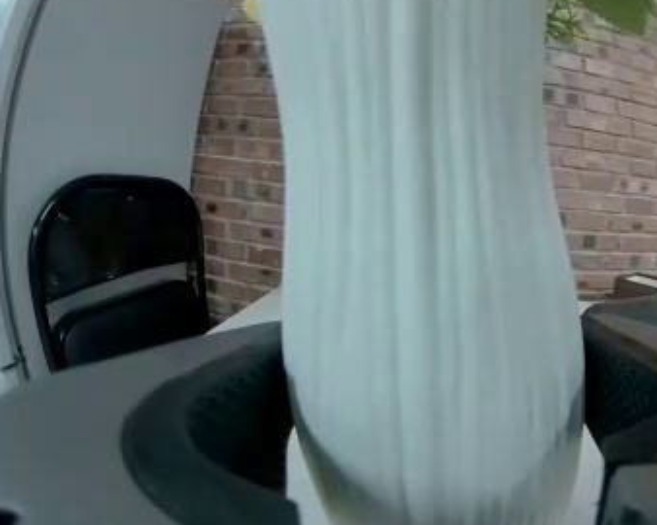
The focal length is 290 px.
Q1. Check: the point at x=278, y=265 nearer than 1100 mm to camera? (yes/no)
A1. yes

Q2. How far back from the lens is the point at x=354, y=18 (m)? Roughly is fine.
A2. I'd estimate 0.05 m.

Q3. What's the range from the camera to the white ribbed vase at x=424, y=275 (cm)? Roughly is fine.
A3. Close to 5 cm.

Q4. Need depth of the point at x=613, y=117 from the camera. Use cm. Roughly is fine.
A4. The depth is 51 cm.

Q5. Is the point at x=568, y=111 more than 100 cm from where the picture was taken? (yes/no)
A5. no

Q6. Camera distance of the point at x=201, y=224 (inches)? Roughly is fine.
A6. Close to 33 in.

